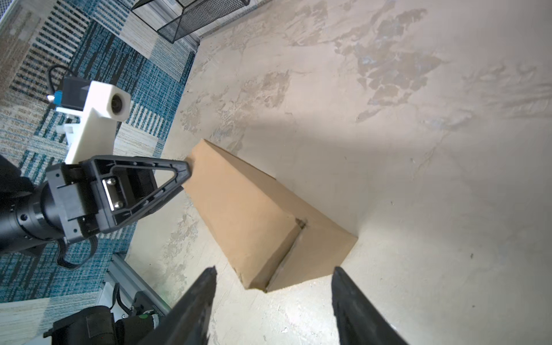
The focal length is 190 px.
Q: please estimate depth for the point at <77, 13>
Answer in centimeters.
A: About 50 cm from the camera.
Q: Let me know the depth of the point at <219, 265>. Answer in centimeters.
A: Approximately 35 cm.
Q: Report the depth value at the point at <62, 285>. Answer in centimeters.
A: Estimated at 52 cm.
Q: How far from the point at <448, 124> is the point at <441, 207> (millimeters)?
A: The distance is about 90 mm.
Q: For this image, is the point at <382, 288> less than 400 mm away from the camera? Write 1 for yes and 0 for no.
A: 1
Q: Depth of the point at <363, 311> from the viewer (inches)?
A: 3 in, roughly.
